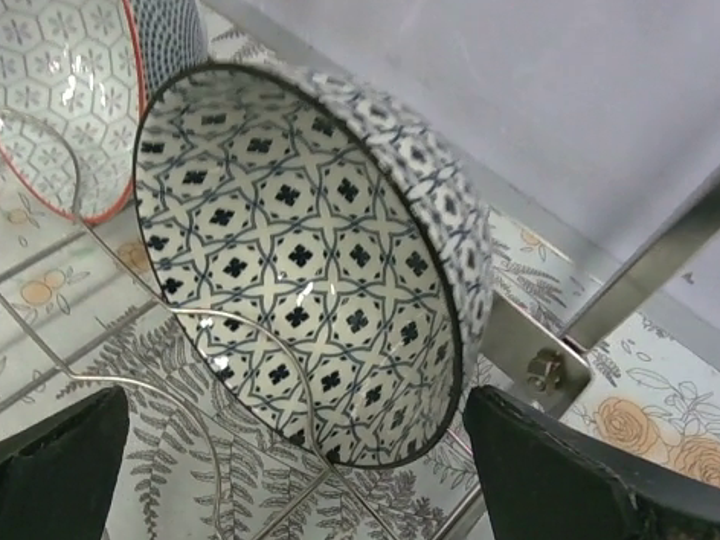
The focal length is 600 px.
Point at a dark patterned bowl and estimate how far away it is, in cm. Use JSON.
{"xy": [305, 209], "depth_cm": 20.5}
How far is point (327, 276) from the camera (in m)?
0.211
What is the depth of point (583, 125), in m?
0.291
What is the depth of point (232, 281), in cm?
20.8
